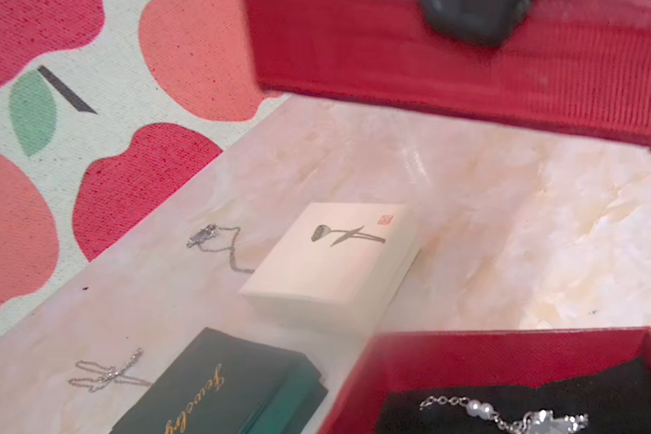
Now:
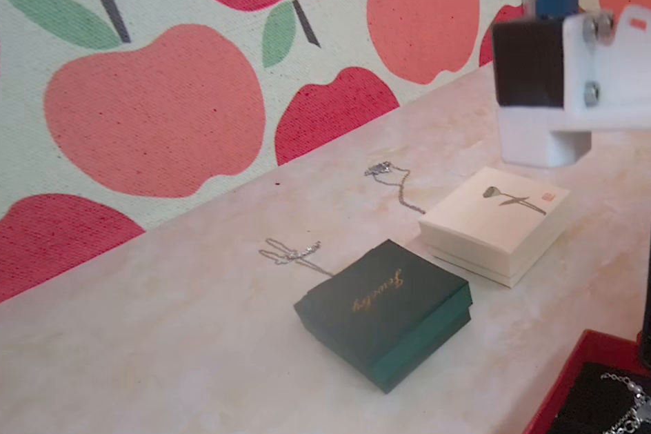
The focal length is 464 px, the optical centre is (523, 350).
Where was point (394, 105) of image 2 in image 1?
[216, 153]
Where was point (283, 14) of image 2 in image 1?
[31, 87]
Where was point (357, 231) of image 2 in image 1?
[185, 320]
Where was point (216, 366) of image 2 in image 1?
out of view
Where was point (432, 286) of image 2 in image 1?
[260, 374]
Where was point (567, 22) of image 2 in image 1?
moved
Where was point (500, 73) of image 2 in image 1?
moved
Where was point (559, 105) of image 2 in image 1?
moved
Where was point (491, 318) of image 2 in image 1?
hidden
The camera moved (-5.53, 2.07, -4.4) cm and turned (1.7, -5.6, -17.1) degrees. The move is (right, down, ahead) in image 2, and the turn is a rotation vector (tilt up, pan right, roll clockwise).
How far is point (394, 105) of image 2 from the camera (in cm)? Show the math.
Match in image 1: (216, 153)
Lens distortion: small, but non-square pixels can throw off triangulation
Depth ≈ 63.2 cm
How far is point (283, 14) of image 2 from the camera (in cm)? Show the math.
Match in image 1: (31, 87)
Lens distortion: small, but non-square pixels can throw off triangulation
Depth ≈ 49.9 cm
